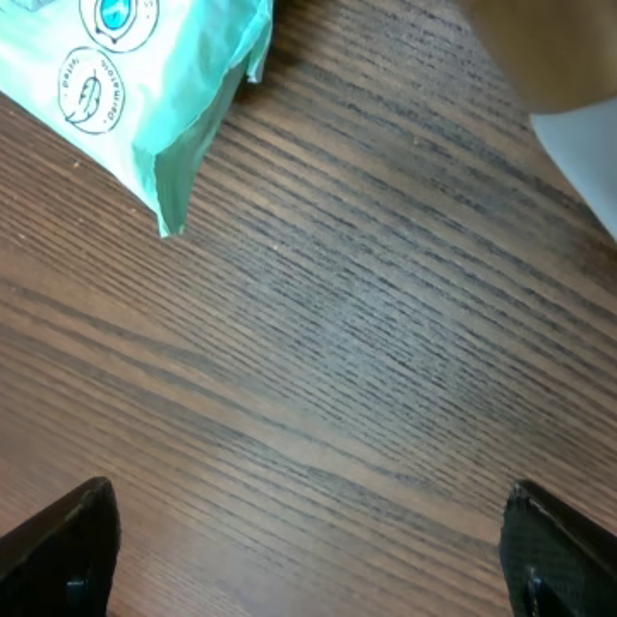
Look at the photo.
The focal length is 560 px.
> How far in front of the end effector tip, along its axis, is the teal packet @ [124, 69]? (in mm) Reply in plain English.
The fingertips would come level with the teal packet @ [124, 69] after a forward move of 30 millimetres.
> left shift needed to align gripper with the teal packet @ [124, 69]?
Yep.
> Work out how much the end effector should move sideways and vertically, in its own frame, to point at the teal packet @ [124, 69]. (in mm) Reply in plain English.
The in-plane displacement from the gripper axis to the teal packet @ [124, 69] amounts to 31 millimetres to the left and 69 millimetres up.
